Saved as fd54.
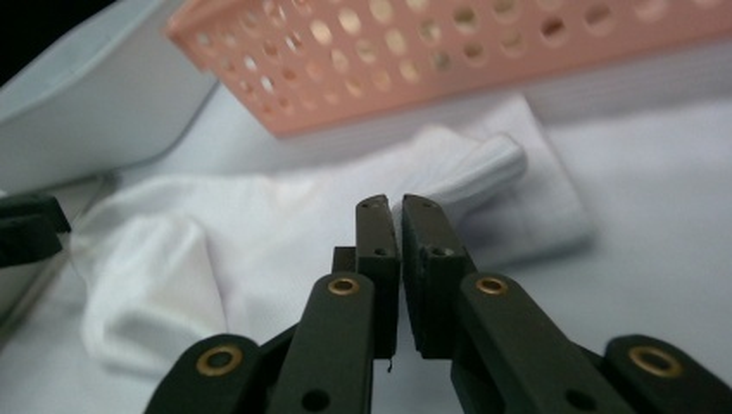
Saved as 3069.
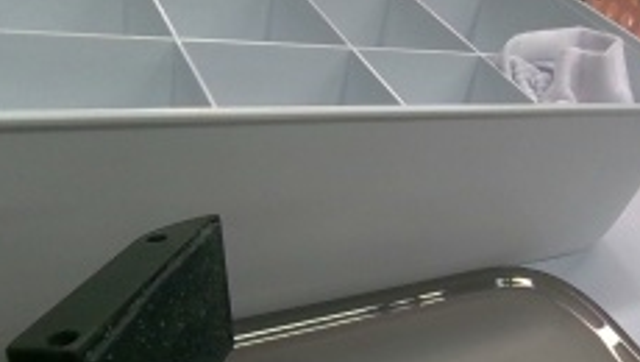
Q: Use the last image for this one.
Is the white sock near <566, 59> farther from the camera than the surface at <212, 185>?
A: yes
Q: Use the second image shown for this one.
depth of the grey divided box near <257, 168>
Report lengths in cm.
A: ~14.4 cm
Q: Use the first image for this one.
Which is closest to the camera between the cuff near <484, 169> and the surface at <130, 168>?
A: the cuff near <484, 169>
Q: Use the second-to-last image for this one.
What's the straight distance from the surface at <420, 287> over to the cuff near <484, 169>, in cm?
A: ~4.7 cm
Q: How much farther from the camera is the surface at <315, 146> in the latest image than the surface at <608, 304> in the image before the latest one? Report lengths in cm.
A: 4.6 cm
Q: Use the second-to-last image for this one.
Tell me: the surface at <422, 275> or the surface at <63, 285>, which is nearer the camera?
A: the surface at <422, 275>
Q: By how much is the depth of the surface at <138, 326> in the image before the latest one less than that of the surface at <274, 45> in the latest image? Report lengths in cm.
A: 5.3 cm
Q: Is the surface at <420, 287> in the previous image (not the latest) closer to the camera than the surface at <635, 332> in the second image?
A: yes
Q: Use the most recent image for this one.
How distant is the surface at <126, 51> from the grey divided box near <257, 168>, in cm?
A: ~7.9 cm
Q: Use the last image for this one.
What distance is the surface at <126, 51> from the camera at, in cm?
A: ~20.0 cm
